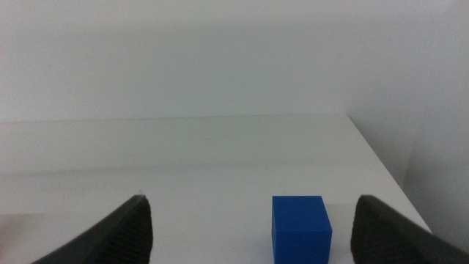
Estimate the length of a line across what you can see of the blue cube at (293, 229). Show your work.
Real size ~ 5.3 cm
Endpoints: (272, 229), (332, 229)
Size in the image = 332 - 272 = 60 px
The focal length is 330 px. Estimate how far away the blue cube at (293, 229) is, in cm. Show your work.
Depth = focal length * real size / size in the image = 330 * 5.3 / 60 = 29.1 cm
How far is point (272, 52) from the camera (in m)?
0.592
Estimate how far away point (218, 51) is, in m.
0.592
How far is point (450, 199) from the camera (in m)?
0.561
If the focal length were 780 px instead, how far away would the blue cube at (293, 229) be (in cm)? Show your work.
Depth = focal length * real size / size in the image = 780 * 5.3 / 60 = 68.9 cm
